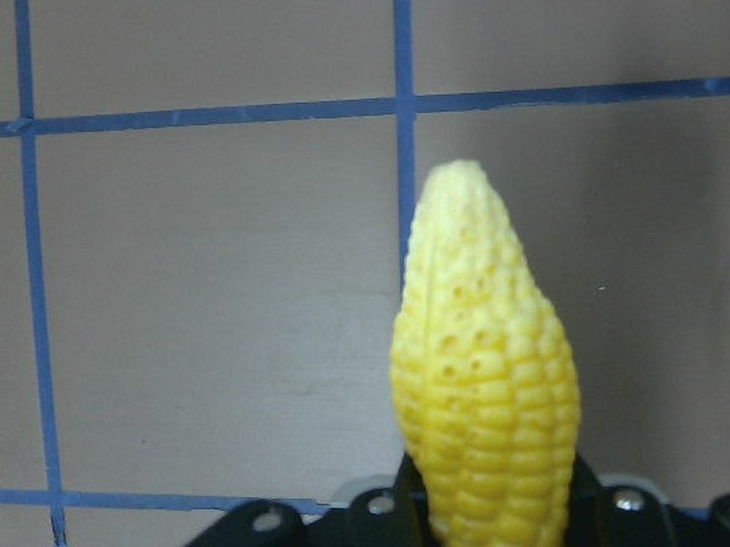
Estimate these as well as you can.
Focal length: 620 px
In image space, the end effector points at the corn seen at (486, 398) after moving up.
